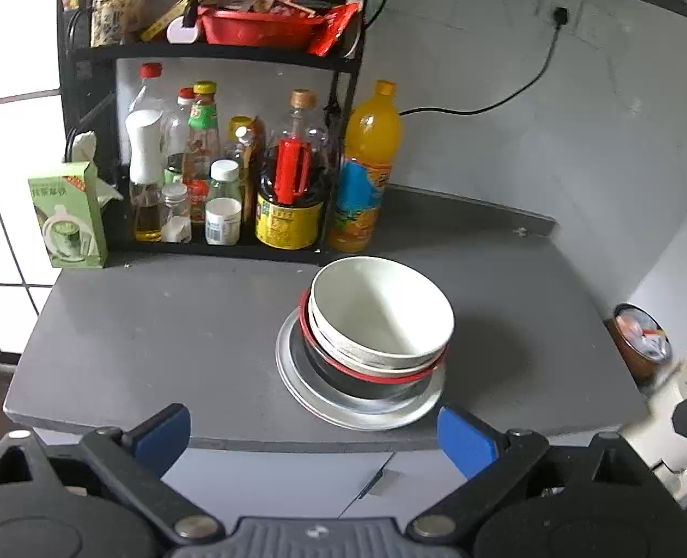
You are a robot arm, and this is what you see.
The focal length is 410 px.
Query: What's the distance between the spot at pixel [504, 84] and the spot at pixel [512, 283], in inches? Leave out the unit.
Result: 15.1
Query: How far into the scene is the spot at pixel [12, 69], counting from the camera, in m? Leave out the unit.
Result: 0.499
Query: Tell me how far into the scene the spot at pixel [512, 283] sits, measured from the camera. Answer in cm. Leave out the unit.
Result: 72.5
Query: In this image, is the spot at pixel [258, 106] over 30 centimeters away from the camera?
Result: Yes.
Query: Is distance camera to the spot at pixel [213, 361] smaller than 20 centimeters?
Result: No.
